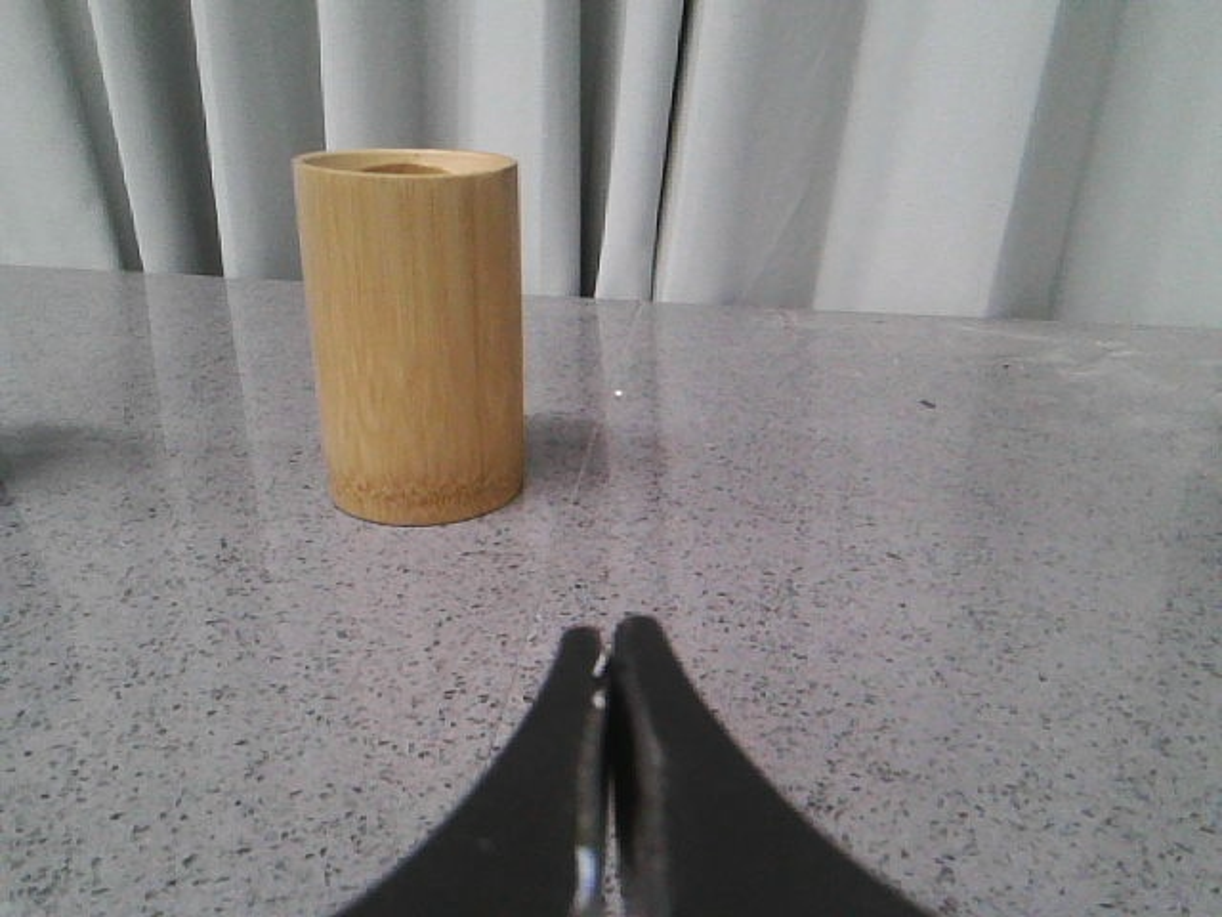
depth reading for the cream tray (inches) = No cream tray in this image.
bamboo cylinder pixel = [407, 333]
